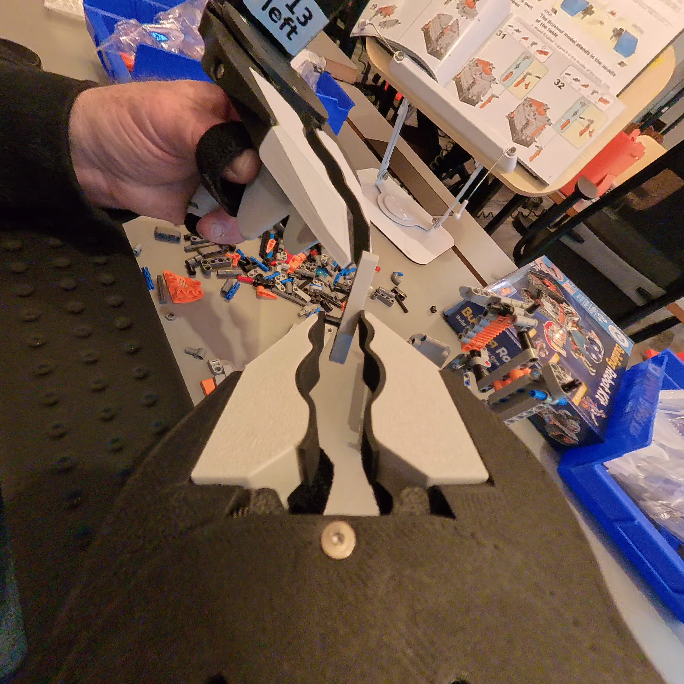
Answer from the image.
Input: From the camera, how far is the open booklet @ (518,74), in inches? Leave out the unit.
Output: 14.1
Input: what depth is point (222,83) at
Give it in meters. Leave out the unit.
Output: 0.126
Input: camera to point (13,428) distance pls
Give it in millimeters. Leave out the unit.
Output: 166
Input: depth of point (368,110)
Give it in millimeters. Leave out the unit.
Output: 762
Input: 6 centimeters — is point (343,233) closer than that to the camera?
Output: no
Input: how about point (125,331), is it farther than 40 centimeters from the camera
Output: no
